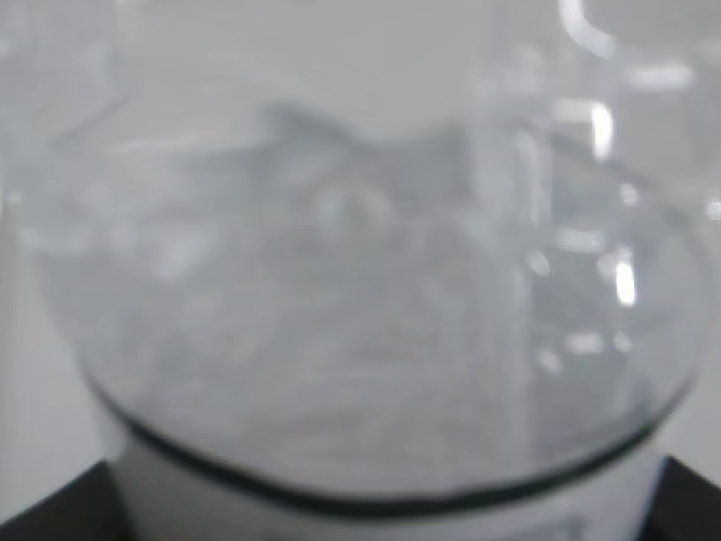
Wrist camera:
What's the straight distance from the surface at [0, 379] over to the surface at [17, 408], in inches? Measured point to point, the surface at [0, 379] and the surface at [17, 408] are 1.1 inches apart.
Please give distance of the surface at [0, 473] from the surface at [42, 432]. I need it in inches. The vector from the surface at [0, 473] to the surface at [42, 432] has a length of 1.2 inches.
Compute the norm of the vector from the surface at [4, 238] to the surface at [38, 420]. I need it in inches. The vector from the surface at [4, 238] to the surface at [38, 420] has a length of 5.2 inches.
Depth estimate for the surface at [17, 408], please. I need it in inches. In camera coordinates, the surface at [17, 408] has a depth of 16.6 inches.
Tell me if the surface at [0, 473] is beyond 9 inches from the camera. yes
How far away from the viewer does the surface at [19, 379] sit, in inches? The estimated depth of the surface at [19, 379] from the camera is 17.0 inches.
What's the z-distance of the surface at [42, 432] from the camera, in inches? Measured from the camera, the surface at [42, 432] is 16.0 inches away.
